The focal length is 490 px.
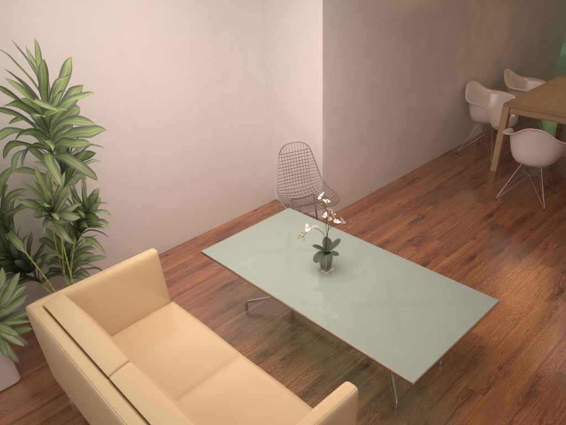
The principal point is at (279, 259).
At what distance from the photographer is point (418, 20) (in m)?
4.99

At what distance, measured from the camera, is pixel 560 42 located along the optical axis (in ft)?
25.5

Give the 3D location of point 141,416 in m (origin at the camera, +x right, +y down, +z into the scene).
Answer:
(-0.61, 0.68, 2.13)

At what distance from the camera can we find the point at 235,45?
4419 millimetres

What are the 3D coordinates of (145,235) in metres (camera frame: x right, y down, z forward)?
(-1.24, -0.23, 4.53)

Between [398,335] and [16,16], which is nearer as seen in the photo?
[398,335]

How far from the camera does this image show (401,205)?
5.32 m

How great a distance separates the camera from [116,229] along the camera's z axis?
169 inches

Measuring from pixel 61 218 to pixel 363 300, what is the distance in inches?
81.4

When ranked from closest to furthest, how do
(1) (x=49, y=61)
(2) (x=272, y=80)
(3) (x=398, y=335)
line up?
(3) (x=398, y=335)
(1) (x=49, y=61)
(2) (x=272, y=80)

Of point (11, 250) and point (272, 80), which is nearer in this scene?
point (11, 250)

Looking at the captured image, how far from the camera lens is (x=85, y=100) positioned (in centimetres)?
369

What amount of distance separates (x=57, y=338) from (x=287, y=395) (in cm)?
126

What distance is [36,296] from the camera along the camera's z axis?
401 centimetres

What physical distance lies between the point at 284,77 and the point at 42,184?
8.69 ft

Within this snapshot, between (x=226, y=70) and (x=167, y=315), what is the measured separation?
2425mm

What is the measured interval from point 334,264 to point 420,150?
3.21 meters

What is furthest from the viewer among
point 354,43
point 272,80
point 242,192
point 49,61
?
point 242,192

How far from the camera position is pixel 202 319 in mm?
3884

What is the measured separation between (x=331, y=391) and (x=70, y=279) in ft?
6.81

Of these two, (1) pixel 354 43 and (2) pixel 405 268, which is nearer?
(2) pixel 405 268

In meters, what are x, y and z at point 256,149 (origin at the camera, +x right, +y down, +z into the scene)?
(-0.24, -1.15, 5.08)

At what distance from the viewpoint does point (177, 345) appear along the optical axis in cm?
303
